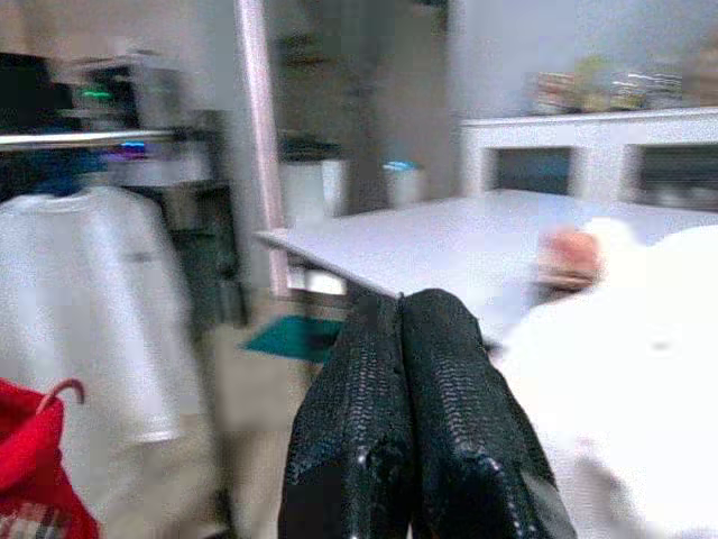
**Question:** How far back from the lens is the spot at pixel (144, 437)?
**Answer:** 813 millimeters.

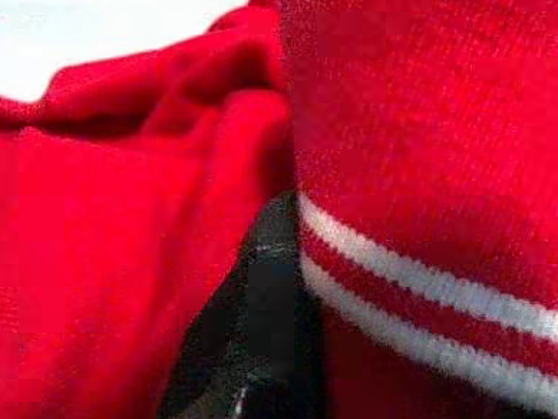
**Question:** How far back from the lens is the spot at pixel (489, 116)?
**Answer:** 54 millimeters.

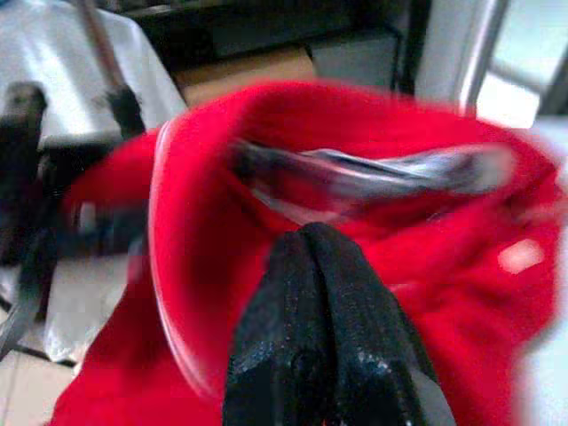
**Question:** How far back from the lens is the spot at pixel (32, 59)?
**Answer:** 413 millimeters.

